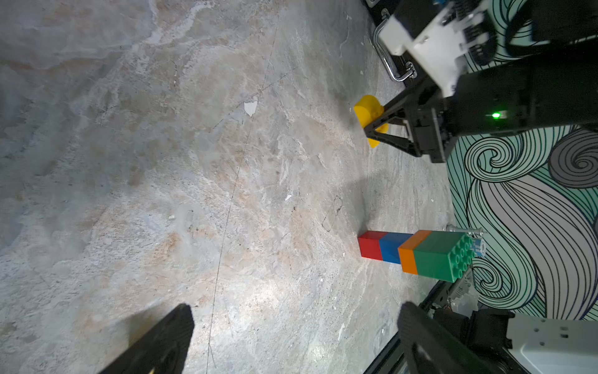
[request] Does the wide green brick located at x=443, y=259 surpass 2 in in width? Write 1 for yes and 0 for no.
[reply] 1
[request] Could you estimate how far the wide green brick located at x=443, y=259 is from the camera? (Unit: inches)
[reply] 9.3
